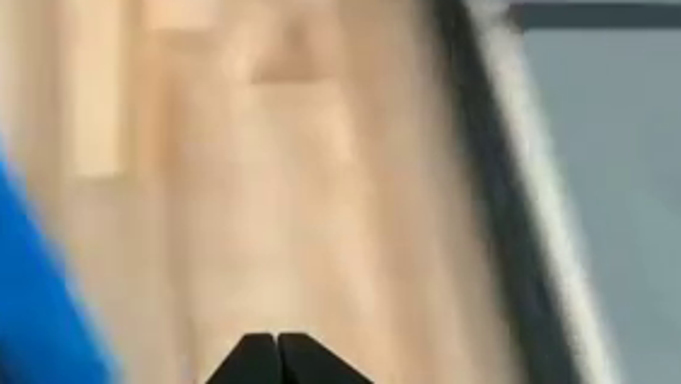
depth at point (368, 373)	0.329 metres
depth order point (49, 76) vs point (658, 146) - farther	point (658, 146)
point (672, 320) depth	1.370 metres
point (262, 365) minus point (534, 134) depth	-0.298 metres
